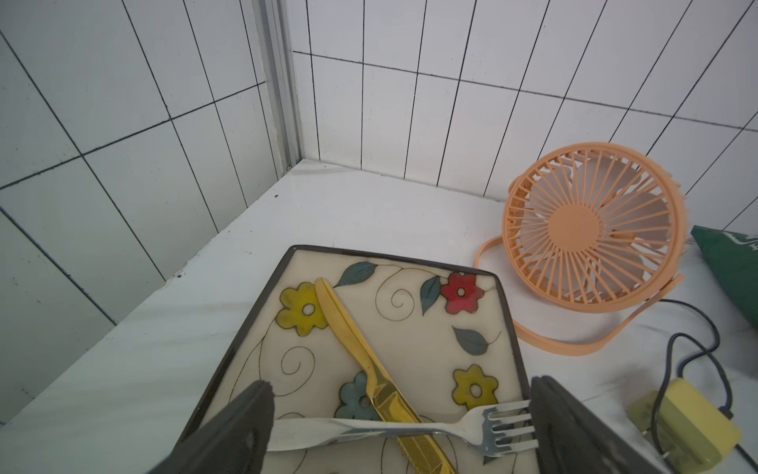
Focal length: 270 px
Looking through the camera, the flowered plate near (505, 322) is about nine inches away.
Relative to the end effector, the flowered plate near (505, 322) falls on the right.
